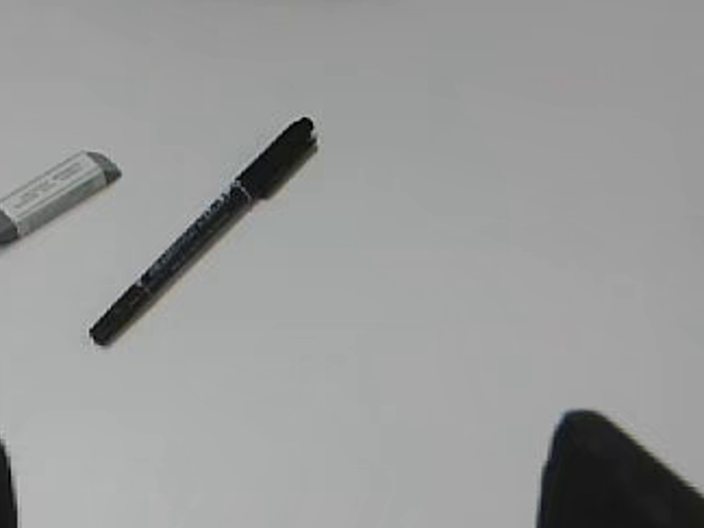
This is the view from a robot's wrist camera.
Q: If you covered the left half of this photo with your hand, would most of the small white-grey waste paper seen at (83,172) still be visible?
A: no
Q: Suppose a robot drags the small white-grey waste paper seen at (83,172) a little to the right. Relative to the image, is that toward the centre or away from the centre?
A: toward the centre
